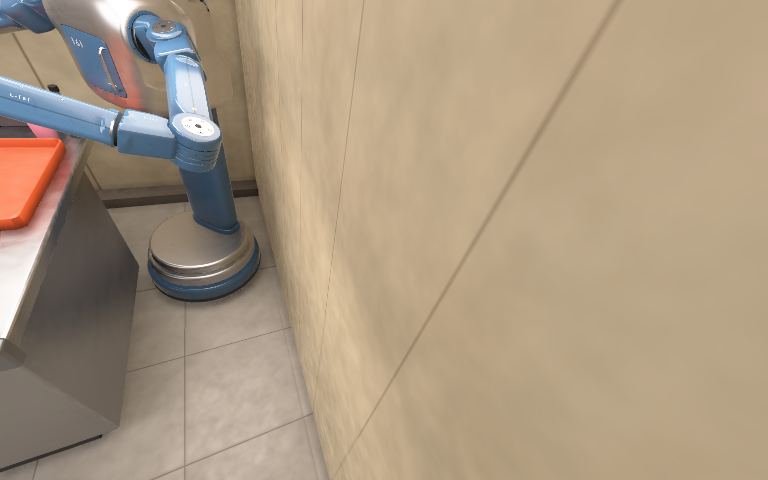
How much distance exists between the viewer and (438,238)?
0.946 feet

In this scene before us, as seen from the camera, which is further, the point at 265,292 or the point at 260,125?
the point at 265,292

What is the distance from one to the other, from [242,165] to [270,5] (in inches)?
71.79

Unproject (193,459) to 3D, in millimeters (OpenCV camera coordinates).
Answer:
(-827, 953, 1265)

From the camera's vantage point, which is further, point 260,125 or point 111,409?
point 260,125

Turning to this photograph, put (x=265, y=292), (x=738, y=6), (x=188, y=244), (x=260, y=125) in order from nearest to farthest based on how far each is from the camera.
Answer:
(x=738, y=6)
(x=260, y=125)
(x=188, y=244)
(x=265, y=292)

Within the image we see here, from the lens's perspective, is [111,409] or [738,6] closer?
[738,6]

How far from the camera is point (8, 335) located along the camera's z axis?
68.5 cm

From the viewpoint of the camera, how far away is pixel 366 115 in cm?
38.9

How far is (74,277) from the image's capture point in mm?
1108

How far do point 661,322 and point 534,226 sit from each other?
7.9 cm

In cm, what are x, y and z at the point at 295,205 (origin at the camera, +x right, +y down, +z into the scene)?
(-29.9, -11.7, 98.5)

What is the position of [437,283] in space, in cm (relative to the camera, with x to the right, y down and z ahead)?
(5.5, 4.5, 30.2)

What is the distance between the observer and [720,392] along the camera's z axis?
12.5cm

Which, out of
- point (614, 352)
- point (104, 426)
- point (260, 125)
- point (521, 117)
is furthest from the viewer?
point (260, 125)

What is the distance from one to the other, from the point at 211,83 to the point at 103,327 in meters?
1.13

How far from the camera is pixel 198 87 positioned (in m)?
0.83

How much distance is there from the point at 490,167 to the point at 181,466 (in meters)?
1.73

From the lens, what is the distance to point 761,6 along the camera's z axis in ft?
0.33

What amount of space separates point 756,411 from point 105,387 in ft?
5.75

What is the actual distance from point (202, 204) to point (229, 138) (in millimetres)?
831

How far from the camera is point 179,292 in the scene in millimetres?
1648

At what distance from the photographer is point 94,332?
1.18m
